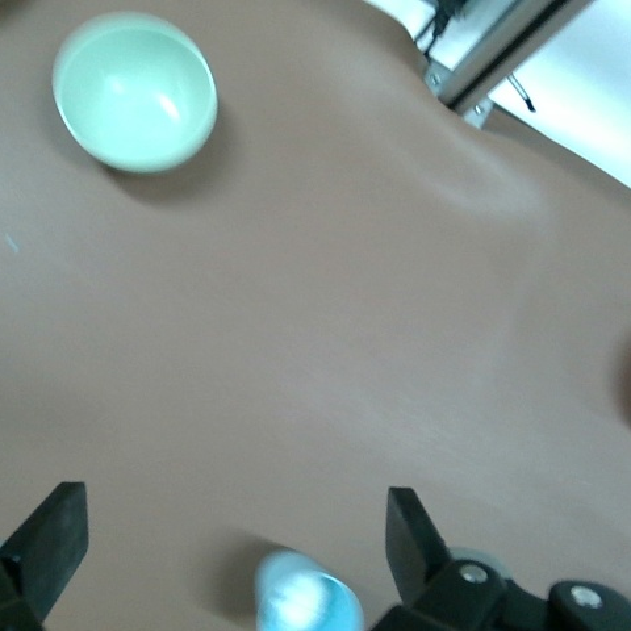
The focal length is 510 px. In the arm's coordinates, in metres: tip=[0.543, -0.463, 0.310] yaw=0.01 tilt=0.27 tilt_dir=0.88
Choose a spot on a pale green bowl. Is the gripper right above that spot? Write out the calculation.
Pale green bowl: pixel (132, 79)
Spot straight below the gripper: (199, 430)
Error right in the image ≈ -0.063 m
Error up in the image ≈ 0.322 m
Image right, in the arm's axes = (cos(yaw), sin(yaw)) = (cos(0.01), sin(0.01)) = (1.000, 0.010)
Image up, in the arm's axes = (-sin(yaw), cos(yaw)) = (-0.010, 1.000)
Move = error right × image right + error up × image up = -0.063 × (1.000, 0.010) + 0.322 × (-0.010, 1.000) = (-0.066, 0.321) m
New position = tip + move = (0.543, -0.463) + (-0.066, 0.321) = (0.477, -0.142) m
Distance to move = √((-0.066)² + 0.321²) = 0.328 m
Lined up (within 0.02 m)? 0.328 ≥ 0.02, so no
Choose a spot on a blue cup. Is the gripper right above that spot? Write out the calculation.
Blue cup: pixel (305, 610)
Spot straight below the gripper: (199, 430)
Error right in the image ≈ 0.089 m
Error up in the image ≈ -0.153 m
Image right, in the arm's axes = (cos(yaw), sin(yaw)) = (cos(0.01), sin(0.01)) = (1.000, 0.010)
Image up, in the arm's axes = (-sin(yaw), cos(yaw)) = (-0.010, 1.000)
Move = error right × image right + error up × image up = 0.089 × (1.000, 0.010) + (-0.153) × (-0.010, 1.000) = (0.091, -0.152) m
New position = tip + move = (0.543, -0.463) + (0.091, -0.152) = (0.634, -0.615) m
Distance to move = √(0.091² + (-0.152)²) = 0.177 m
Lined up (within 0.02 m)? 0.177 ≥ 0.02, so no
